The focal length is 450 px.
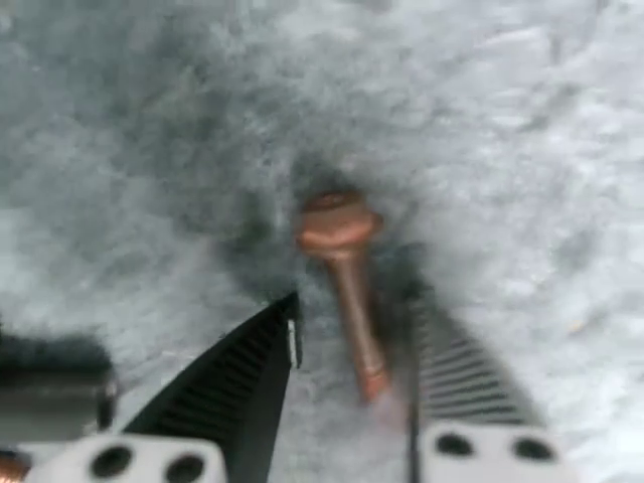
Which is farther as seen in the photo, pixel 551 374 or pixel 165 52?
pixel 551 374

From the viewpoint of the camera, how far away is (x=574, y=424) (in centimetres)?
13.7

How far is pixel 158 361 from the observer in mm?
123

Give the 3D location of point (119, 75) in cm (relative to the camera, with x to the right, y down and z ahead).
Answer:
(-4.5, -3.6, 10.1)

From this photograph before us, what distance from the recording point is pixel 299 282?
0.118m

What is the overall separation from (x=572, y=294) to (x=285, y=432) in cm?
8.9

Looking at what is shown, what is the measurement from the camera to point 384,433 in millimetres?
134

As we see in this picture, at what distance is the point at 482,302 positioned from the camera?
0.404ft

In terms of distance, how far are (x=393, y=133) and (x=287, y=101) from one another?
26 mm

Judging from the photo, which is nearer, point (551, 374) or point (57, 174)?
point (57, 174)

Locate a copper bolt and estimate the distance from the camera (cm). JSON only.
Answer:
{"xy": [342, 266], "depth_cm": 11.0}

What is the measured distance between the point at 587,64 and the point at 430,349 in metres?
0.075

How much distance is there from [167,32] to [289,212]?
0.048 metres

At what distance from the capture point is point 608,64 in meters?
0.106

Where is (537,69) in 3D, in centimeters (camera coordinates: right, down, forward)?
(5.0, -4.0, 10.6)

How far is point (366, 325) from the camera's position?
0.117 m

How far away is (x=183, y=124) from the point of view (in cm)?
10.4

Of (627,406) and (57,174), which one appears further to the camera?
(627,406)
